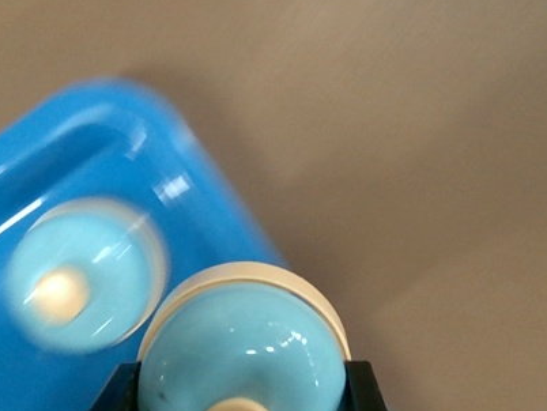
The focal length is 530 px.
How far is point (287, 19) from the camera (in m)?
0.23
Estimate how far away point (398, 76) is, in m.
0.23
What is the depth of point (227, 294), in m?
0.14
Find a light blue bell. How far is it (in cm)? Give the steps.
Location: (242, 388)
Edge pixels: (140, 374), (343, 392)
Span in pixels = √((343 − 140)² + (392 − 374)²) = 204 px
True span ≈ 5.2 cm
Depth = focal length × true span ÷ span in pixels = 530 × 5.2 ÷ 204 = 13.5 cm
